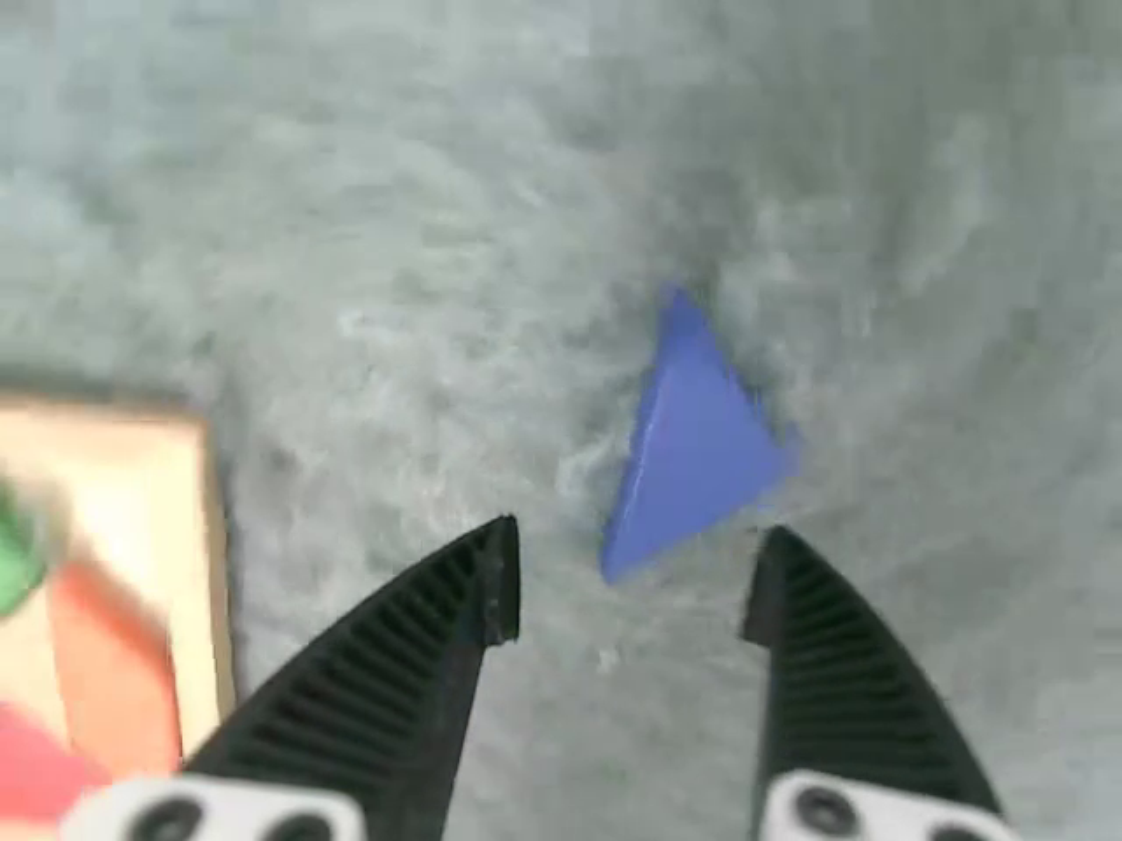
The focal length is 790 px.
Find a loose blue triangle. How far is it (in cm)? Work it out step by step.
Pixel: (698, 438)
Edge pixels: (635, 432), (786, 471)
Apparent size = sqrt((786 - 635)^2 + (471 - 432)^2) = 156 px
True size ≈ 3.4 cm
Distance = focal length * true size / apparent size = 790 * 3.4 / 156 = 17.2 cm
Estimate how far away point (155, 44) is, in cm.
14.7
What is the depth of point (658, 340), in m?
0.16
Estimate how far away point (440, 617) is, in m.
0.11
